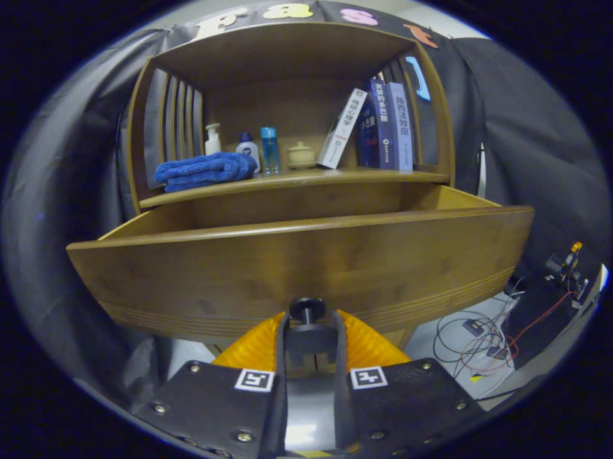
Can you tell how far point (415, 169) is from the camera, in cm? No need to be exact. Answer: 39 cm
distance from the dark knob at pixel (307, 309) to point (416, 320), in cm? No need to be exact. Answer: 12 cm
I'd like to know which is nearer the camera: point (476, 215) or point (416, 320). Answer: Point (476, 215)
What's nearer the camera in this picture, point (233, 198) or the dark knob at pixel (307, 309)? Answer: The dark knob at pixel (307, 309)
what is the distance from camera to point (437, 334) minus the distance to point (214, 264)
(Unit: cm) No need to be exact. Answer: 50 cm
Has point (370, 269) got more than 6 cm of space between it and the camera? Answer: Yes
